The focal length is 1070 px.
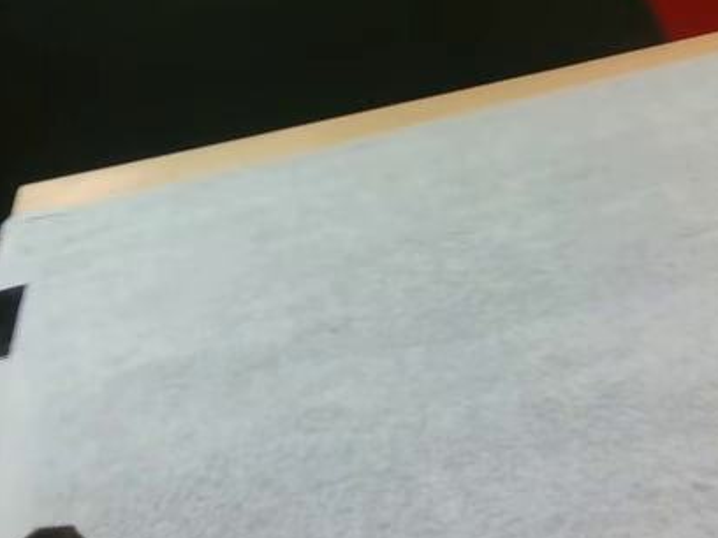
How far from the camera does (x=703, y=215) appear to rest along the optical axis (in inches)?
24.92

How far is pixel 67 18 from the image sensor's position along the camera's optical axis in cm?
104.5

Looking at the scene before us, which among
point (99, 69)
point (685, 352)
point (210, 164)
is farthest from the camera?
point (99, 69)

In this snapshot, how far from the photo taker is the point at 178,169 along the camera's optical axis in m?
0.794

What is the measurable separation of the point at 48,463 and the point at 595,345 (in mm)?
294

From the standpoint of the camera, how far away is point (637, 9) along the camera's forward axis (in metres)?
1.113

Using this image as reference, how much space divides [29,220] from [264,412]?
0.297 meters

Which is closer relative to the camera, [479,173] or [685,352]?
[685,352]

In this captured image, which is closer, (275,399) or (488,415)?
(488,415)

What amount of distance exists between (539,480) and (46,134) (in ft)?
2.545

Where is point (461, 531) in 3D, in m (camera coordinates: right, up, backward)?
(0.046, -0.119, -0.485)

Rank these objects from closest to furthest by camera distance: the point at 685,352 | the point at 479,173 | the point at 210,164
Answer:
1. the point at 685,352
2. the point at 479,173
3. the point at 210,164

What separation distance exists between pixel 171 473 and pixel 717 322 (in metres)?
0.293

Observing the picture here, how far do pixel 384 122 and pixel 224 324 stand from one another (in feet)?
0.765

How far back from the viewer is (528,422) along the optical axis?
1.736ft

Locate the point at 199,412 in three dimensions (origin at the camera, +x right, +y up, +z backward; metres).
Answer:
(-0.086, -0.077, -0.580)

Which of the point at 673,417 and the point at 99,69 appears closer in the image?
the point at 673,417

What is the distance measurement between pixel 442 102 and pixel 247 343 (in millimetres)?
280

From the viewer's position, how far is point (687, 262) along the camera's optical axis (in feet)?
1.972

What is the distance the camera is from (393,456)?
0.529m

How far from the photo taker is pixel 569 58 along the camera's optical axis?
113.4cm

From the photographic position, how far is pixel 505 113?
771mm

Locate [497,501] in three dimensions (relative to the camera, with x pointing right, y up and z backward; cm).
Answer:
(6.4, -10.7, -49.4)
